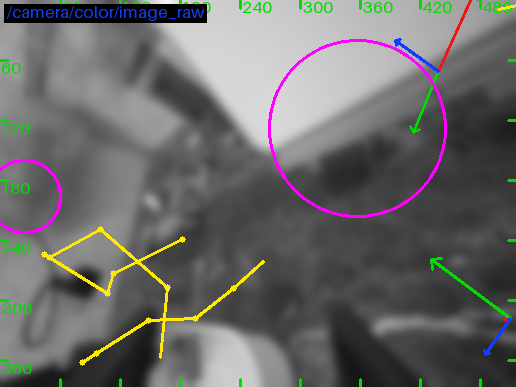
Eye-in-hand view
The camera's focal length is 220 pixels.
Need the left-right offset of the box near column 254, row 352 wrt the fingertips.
0.012 m to the right
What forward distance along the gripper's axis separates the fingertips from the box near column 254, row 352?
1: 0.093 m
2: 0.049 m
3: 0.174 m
2: 0.049 m
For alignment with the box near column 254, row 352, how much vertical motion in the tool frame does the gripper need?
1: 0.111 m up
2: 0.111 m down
2: 0.111 m down
